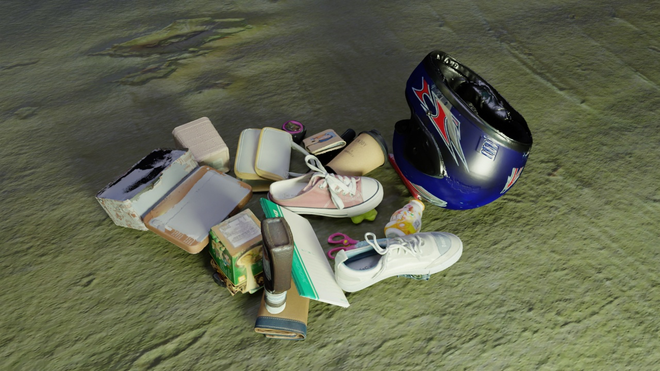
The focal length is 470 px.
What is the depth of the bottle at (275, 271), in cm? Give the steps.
Endpoints: (275, 217), (280, 313)
Real size ~ 15.3 cm
Size in pixels = sqrt((280 - 275)**2 + (313 - 217)**2) = 96 px
Depth = focal length * real size / size in pixels = 470 * 15.3 / 96 = 74.9 cm
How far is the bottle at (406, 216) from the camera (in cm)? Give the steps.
Endpoints: (385, 236), (424, 206)
Real size ~ 10.0 cm
Size in pixels = sqrt((424 - 385)**2 + (236 - 206)**2) = 49 px
Depth = focal length * real size / size in pixels = 470 * 10.0 / 49 = 95.9 cm
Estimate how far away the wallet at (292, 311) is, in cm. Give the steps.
Endpoints: (292, 280), (292, 339)
Real size ~ 10.6 cm
Size in pixels = 339 - 280 = 59 px
Depth = focal length * real size / size in pixels = 470 * 10.6 / 59 = 84.4 cm
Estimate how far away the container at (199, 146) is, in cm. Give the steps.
Endpoints: (191, 121), (225, 172)
Real size ~ 13.8 cm
Size in pixels = sqrt((225 - 191)**2 + (172 - 121)**2) = 61 px
Depth = focal length * real size / size in pixels = 470 * 13.8 / 61 = 106.3 cm
